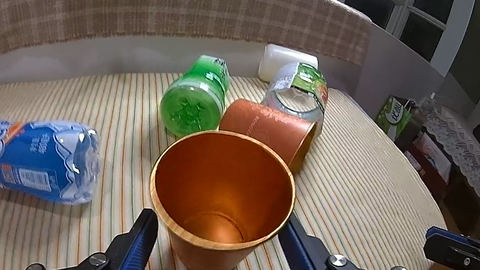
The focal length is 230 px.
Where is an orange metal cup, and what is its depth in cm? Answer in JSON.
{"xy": [221, 203], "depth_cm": 15.8}
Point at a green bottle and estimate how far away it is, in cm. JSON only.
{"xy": [194, 96], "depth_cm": 21.5}
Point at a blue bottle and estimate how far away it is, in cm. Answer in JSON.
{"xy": [35, 160], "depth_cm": 12.4}
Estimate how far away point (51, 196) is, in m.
0.14
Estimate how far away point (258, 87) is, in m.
0.38
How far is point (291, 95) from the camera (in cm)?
23.2
